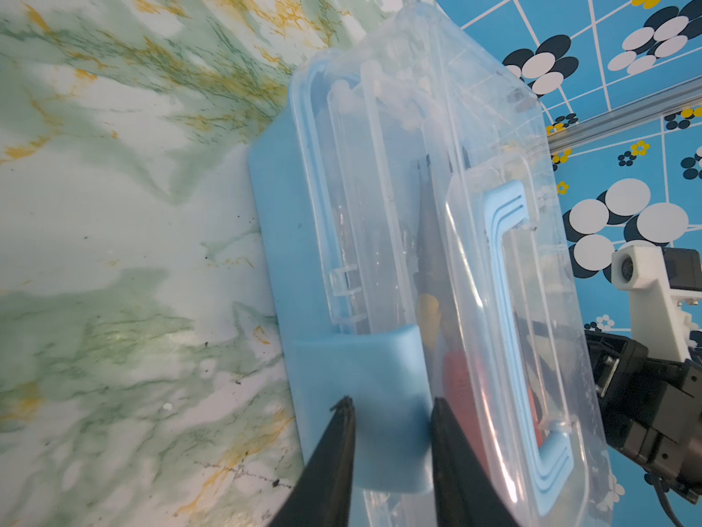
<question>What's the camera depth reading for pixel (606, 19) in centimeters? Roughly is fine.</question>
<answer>About 38 centimetres</answer>
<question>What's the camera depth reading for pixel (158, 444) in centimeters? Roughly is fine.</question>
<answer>About 15 centimetres</answer>
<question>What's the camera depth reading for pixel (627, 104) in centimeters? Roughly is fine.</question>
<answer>About 53 centimetres</answer>
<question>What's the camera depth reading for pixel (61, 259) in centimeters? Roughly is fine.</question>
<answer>About 13 centimetres</answer>
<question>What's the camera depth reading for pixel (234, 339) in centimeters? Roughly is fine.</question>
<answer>About 17 centimetres</answer>
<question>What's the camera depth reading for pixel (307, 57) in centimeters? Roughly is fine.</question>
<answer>About 22 centimetres</answer>
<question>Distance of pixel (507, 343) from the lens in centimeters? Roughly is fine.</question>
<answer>About 11 centimetres</answer>
